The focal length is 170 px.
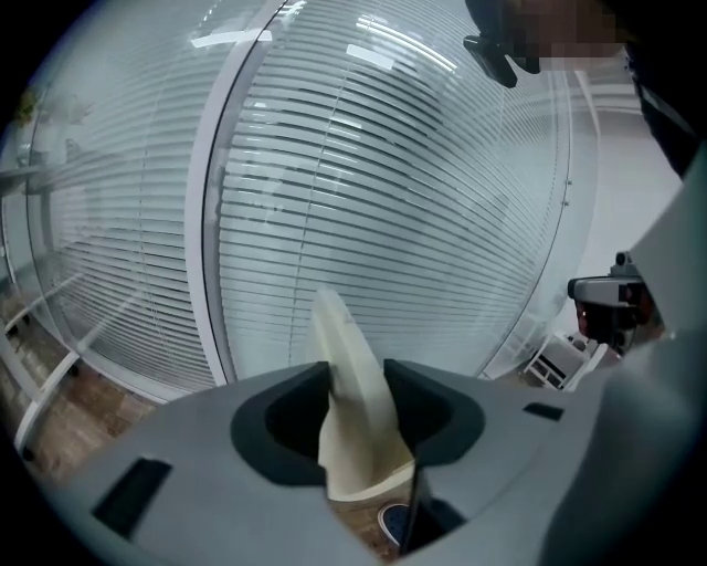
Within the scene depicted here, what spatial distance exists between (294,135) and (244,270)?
0.646 ft

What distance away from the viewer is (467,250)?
304mm

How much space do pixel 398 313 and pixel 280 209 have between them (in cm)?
28.0

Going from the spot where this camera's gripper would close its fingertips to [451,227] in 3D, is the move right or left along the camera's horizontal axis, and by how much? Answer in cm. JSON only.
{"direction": "right", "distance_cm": 16.9}

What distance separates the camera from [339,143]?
0.177 meters

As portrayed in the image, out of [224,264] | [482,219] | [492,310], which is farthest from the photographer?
[492,310]

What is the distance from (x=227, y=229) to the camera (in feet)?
0.630

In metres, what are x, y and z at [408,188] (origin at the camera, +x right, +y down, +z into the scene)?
(0.081, -0.144, 0.224)

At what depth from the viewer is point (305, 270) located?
0.814ft

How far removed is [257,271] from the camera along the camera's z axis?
0.752 ft

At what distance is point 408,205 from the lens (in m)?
0.236

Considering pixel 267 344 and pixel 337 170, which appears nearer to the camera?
pixel 337 170

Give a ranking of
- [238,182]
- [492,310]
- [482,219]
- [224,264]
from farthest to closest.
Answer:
[492,310] → [482,219] → [224,264] → [238,182]

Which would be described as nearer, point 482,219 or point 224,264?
point 224,264

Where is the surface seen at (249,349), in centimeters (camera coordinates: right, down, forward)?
(-21.1, 13.3, 29.0)

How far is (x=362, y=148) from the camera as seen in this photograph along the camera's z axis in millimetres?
186

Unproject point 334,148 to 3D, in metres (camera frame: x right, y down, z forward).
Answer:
(-0.026, -0.175, 0.180)

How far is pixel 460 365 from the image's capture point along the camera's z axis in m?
0.559

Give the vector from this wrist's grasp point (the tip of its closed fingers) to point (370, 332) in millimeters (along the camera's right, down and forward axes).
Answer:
(27, 48, 232)

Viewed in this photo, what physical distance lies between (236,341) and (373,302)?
0.277 m

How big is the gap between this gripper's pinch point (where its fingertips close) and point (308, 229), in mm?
186

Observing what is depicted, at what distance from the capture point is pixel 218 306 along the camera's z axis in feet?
0.788

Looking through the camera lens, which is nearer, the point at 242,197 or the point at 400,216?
the point at 242,197

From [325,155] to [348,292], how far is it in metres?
0.210

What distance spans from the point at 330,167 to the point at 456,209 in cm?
22.3

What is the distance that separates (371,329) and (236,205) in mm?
318

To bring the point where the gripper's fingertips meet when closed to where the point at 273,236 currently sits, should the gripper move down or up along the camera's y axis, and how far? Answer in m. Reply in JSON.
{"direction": "up", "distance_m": 0.119}
